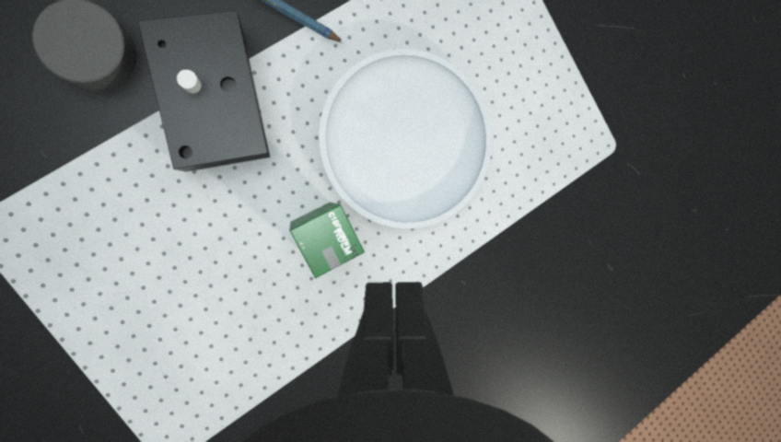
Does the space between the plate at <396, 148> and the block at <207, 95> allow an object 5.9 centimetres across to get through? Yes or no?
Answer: No
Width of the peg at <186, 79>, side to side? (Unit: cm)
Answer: 1.2 centimetres
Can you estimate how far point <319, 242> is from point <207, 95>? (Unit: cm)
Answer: 13.6 centimetres
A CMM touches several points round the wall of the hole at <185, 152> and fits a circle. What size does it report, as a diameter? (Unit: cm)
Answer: 0.9 centimetres
